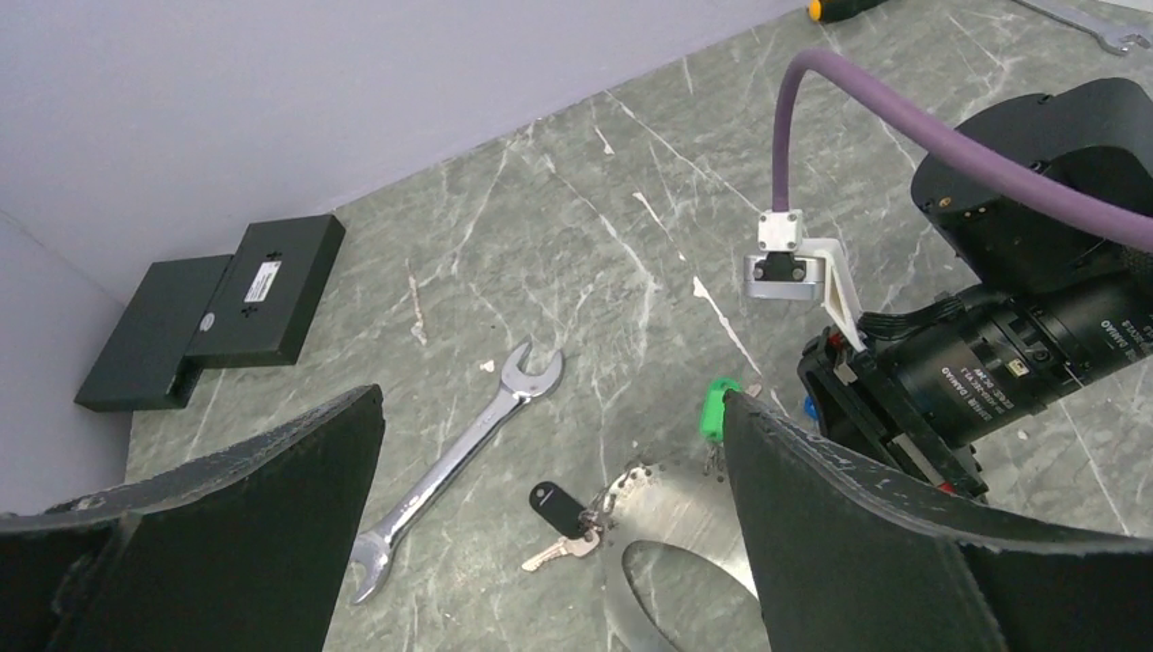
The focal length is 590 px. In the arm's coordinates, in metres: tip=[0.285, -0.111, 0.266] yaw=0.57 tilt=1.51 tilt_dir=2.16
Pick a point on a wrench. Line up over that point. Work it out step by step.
Wrench: pixel (522, 387)
Where the gripper would land: (653, 599)
Gap right in the image ≈ -0.088 m
Gap up in the image ≈ 0.149 m
Image right, in the arm's axes = (cos(yaw), sin(yaw)) = (cos(0.57), sin(0.57)) = (0.842, 0.540)
Image up, in the arm's axes = (-sin(yaw), cos(yaw)) = (-0.540, 0.842)
Move = gap right * image right + gap up * image up = -0.088 * (0.842, 0.540) + 0.149 * (-0.540, 0.842) = (-0.155, 0.078) m
Target = tip + move = (0.285, -0.111) + (-0.155, 0.078) = (0.130, -0.033) m
Distance to move = sqrt((-0.155)^2 + 0.078^2) = 0.174 m
Already lined up (within 0.02 m)? 0.174 >= 0.02, so no
